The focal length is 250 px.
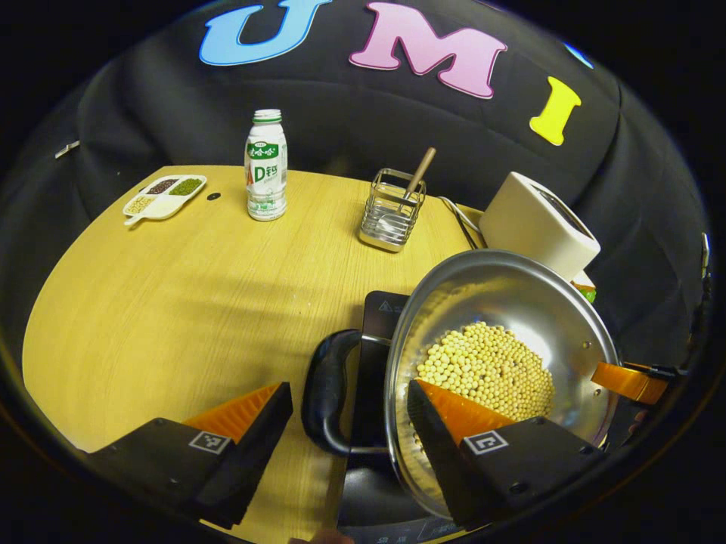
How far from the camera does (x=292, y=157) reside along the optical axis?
21.54 inches

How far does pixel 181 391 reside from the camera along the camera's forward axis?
0.161m

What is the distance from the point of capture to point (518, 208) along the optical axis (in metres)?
0.337

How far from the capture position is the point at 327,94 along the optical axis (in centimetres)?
41.7

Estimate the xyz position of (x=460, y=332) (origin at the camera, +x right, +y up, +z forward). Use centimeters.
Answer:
(9.8, -6.8, 22.0)

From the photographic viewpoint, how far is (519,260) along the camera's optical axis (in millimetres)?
214

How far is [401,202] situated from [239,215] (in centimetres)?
27.1

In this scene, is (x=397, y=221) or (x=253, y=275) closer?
(x=253, y=275)

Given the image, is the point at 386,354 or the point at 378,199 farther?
the point at 378,199

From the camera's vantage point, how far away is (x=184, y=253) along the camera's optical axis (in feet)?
0.939

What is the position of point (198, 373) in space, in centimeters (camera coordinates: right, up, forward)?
(-16.5, -11.7, 18.3)

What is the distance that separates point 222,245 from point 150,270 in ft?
0.407

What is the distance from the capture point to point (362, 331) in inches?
8.25

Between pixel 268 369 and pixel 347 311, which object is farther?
pixel 347 311

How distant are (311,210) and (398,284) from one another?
0.711ft

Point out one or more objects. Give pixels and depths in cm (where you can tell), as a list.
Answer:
- divided tray (165,196): 33.5 cm
- bottle (265,166): 28.9 cm
- wire basket (390,211)
- tabletop (184,302): 23.5 cm
- soybeans (486,370): 19.4 cm

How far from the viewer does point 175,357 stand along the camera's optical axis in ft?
0.609

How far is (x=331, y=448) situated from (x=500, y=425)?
110 millimetres
